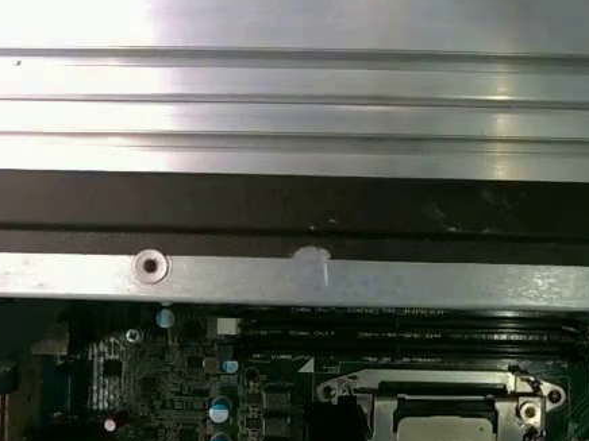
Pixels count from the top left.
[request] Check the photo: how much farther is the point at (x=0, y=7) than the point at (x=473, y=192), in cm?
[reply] Approx. 18 centimetres
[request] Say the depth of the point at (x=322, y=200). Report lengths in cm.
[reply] Approx. 8 centimetres
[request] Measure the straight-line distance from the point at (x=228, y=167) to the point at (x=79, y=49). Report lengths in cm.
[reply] Approx. 9 centimetres
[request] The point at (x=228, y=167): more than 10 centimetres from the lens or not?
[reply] Yep
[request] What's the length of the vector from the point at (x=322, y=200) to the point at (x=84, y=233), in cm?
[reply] Approx. 3 centimetres
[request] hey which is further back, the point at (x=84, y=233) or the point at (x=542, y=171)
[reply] The point at (x=542, y=171)
